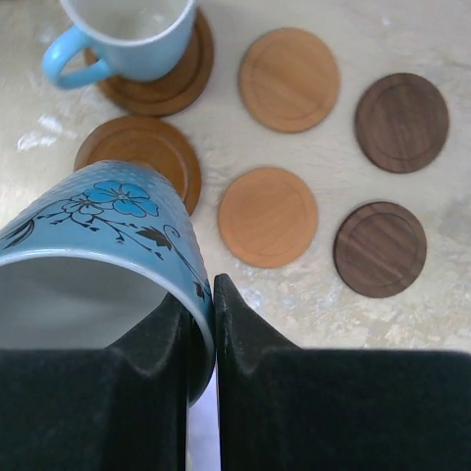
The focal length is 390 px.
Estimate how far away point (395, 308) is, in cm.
36.8
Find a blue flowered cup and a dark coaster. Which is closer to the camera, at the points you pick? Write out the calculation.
Blue flowered cup: at (55, 249), depth: about 9.5 cm
Dark coaster: at (380, 250), depth: about 35.7 cm
Compare the depths: 9.5 < 35.7
Closer: blue flowered cup
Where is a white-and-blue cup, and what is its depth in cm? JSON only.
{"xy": [157, 41], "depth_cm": 23.0}
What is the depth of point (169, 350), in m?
0.08
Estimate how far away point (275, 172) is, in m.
0.34
